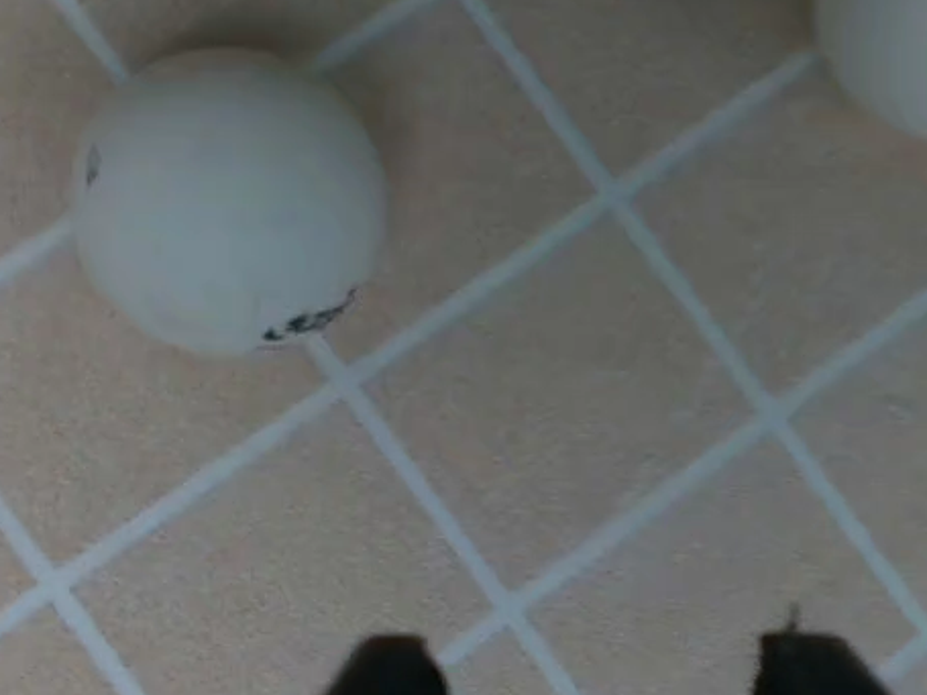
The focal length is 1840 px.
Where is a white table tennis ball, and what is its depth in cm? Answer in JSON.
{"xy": [227, 180], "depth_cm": 22.2}
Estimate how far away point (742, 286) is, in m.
0.270
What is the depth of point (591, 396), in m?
0.264
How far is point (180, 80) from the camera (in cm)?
22.7
